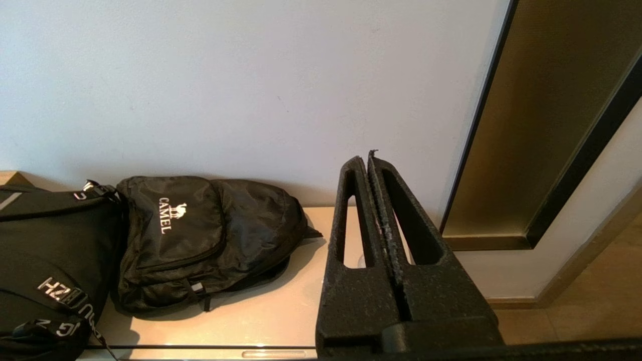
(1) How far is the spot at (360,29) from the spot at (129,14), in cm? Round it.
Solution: 39 centimeters
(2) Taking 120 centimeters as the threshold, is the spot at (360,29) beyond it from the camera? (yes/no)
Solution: no
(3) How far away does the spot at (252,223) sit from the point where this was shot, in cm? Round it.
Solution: 72 centimeters
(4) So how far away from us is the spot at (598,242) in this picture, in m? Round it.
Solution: 1.13 meters
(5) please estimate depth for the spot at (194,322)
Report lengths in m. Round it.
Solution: 0.68 meters
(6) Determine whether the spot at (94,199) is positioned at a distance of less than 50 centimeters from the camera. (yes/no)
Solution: no
